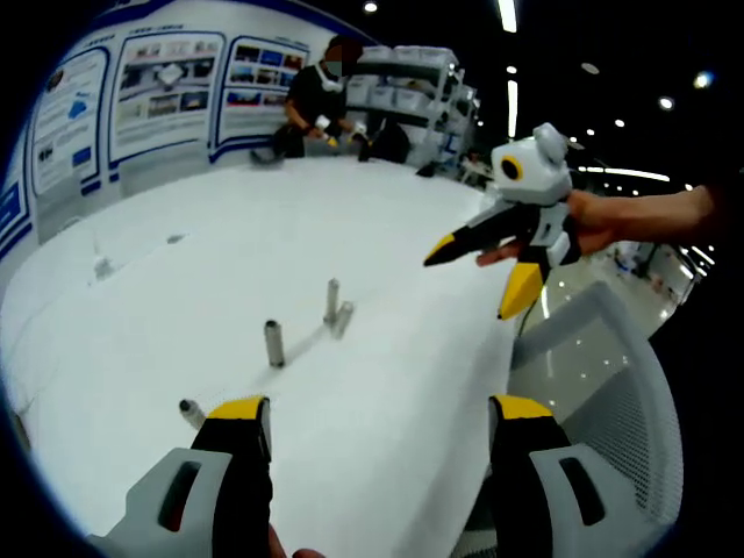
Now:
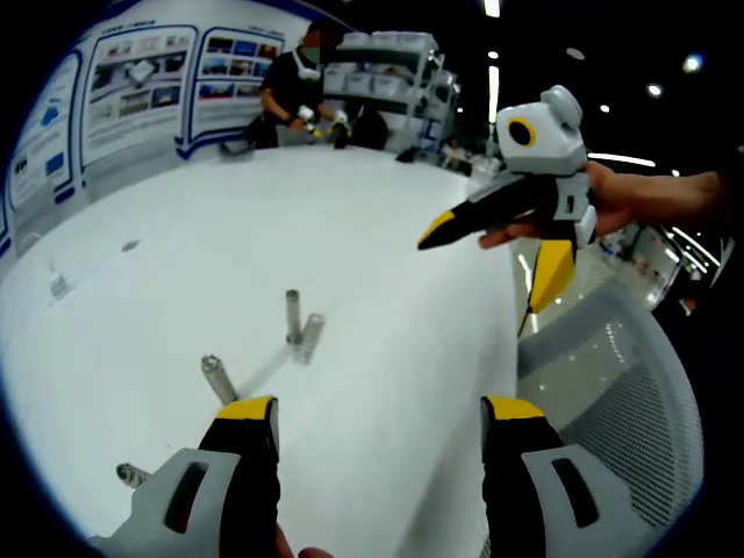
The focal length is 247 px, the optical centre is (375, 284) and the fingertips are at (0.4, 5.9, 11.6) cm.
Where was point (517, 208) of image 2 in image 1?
[506, 233]
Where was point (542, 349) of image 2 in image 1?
[533, 346]
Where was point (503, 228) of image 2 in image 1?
[496, 249]
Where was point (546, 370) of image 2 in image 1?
[536, 364]
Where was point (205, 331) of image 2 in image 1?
[243, 315]
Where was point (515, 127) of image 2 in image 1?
[506, 164]
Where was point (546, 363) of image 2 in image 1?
[536, 358]
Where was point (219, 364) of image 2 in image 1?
[278, 328]
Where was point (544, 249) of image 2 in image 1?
[516, 271]
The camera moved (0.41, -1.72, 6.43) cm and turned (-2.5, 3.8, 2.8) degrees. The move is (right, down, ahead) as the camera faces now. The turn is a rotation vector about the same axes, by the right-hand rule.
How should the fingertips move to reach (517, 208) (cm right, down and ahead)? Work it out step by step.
Same point in image 1: (506, 233)
Lens distortion: too large to triangulate
Depth ≈ 19.6 cm
Right of the camera ≈ 13.3 cm
Down from the camera ≈ -7.1 cm
From the fingertips = (right, down, depth) − fingertips = (13.3, -7.1, 19.6) − (0.4, 5.9, 11.6) = (12.9, -13.0, 8.0) cm
Is that point where the fingertips would close? no
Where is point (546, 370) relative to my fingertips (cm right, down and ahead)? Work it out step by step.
Same point in image 1: (536, 364)
Lens distortion: too large to triangulate
Depth ≈ 23.0 cm
Right of the camera ≈ 20.4 cm
Down from the camera ≈ 10.2 cm
From the fingertips = (right, down, depth) − fingertips = (20.4, 10.2, 23.0) − (0.4, 5.9, 11.6) = (20.0, 4.3, 11.4) cm
Is that point where the fingertips would close? no
